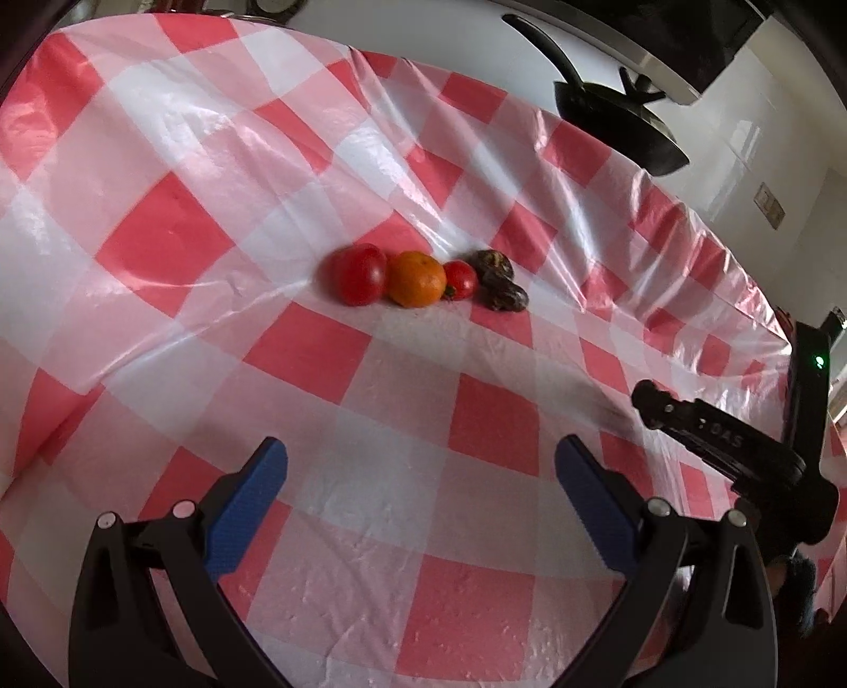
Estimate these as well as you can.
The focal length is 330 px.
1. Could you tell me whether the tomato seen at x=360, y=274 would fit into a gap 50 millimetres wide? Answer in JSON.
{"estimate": true}
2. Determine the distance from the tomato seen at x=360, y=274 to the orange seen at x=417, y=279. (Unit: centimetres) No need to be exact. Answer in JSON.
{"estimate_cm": 4}
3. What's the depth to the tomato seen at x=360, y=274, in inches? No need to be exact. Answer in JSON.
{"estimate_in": 8}
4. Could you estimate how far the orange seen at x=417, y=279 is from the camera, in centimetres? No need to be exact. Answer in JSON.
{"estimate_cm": 21}
